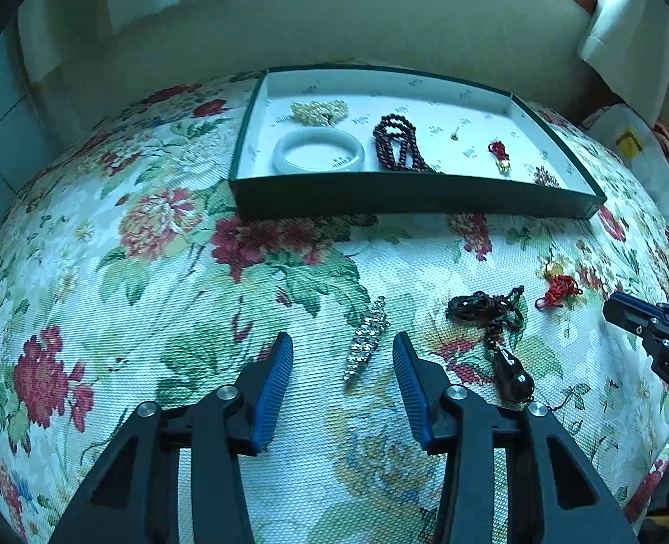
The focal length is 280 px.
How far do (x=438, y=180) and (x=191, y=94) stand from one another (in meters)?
0.412

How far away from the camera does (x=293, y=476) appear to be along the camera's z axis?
0.099 meters

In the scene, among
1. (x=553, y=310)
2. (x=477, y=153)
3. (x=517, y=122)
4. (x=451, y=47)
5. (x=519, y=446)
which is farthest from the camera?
(x=451, y=47)

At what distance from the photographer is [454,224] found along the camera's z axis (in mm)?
179

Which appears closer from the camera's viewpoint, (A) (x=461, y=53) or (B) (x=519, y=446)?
(B) (x=519, y=446)

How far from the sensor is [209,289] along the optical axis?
14.6 centimetres

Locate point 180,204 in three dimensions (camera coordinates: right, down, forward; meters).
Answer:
(-0.112, -0.049, 0.177)

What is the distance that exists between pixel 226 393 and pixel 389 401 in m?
0.077

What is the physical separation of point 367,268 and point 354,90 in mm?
244

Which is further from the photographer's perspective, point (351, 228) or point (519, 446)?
point (351, 228)

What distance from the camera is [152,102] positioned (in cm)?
33.6

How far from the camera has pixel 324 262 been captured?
0.158 meters

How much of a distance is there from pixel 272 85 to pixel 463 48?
458 millimetres

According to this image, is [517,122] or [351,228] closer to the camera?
[351,228]

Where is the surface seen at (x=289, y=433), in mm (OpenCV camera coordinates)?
(-21, 73, 110)

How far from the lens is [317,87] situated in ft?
0.896

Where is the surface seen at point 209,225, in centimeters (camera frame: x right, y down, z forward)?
(-8.3, -3.1, 17.0)

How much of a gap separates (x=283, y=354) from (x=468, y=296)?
0.101 metres

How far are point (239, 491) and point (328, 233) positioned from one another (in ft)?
0.474

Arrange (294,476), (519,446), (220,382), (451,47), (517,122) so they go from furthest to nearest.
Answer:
(451,47) → (517,122) → (220,382) → (294,476) → (519,446)

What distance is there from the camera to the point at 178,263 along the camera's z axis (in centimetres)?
15.4

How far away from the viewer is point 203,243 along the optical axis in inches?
6.39

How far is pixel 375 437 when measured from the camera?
0.361 ft
